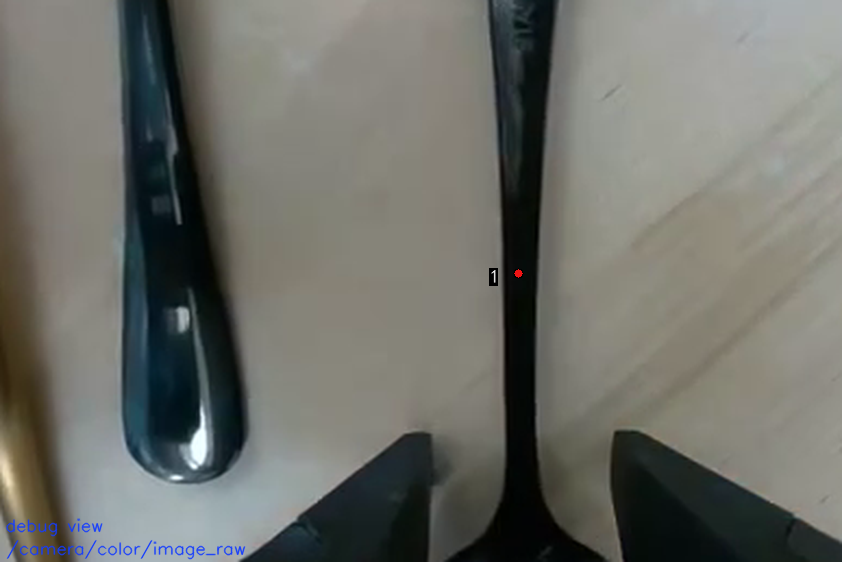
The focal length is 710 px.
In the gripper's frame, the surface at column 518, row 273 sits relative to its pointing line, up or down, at 3.2 cm up.
